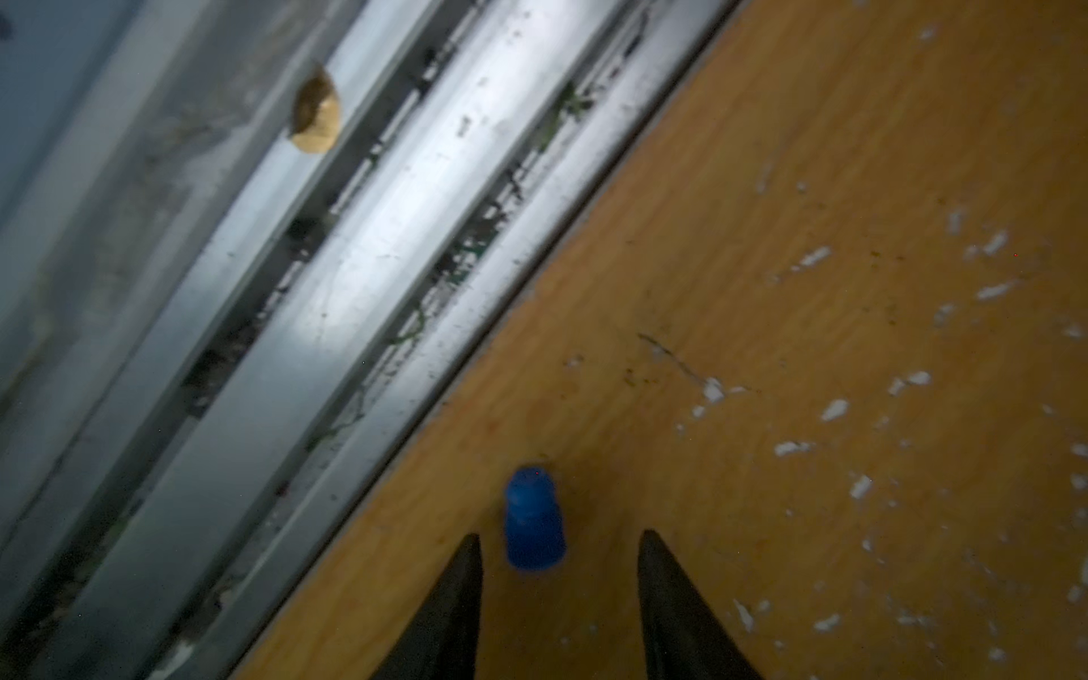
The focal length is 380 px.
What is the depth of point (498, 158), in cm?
9.4
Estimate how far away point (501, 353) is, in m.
0.105
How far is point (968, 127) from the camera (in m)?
0.109
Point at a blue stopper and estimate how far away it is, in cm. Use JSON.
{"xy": [534, 542], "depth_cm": 10.3}
